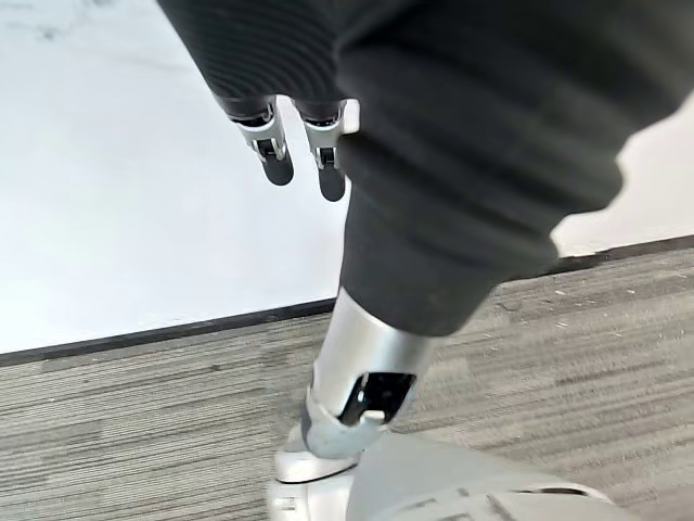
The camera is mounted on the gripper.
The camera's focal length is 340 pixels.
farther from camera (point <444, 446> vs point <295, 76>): point <444, 446>
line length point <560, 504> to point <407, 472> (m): 0.054
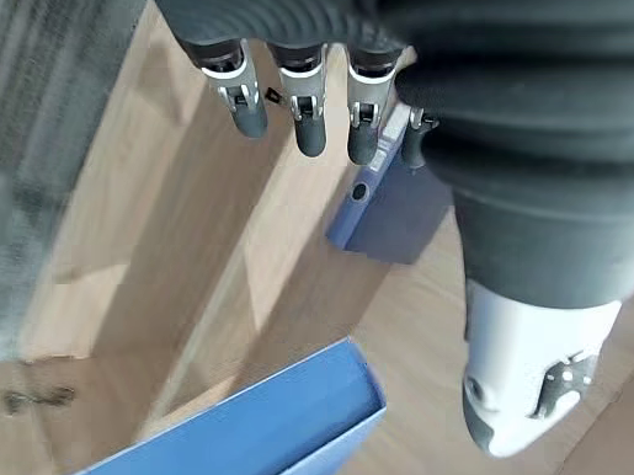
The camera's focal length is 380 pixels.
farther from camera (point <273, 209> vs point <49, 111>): point <49, 111>
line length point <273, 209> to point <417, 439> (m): 0.445
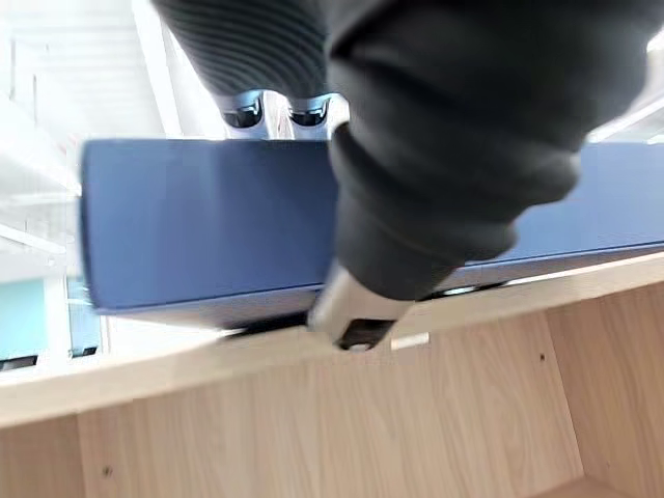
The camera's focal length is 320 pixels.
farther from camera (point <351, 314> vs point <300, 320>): point <300, 320>
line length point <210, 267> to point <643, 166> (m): 0.179
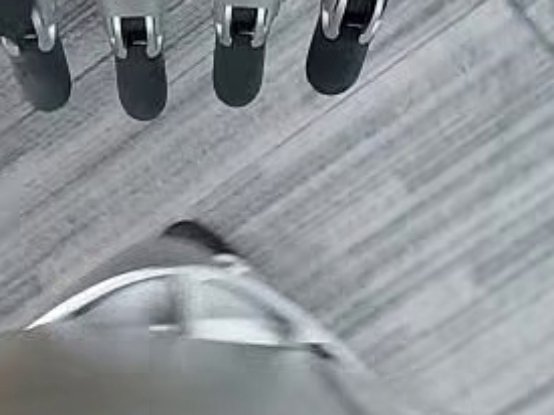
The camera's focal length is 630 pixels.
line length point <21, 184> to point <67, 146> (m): 0.063
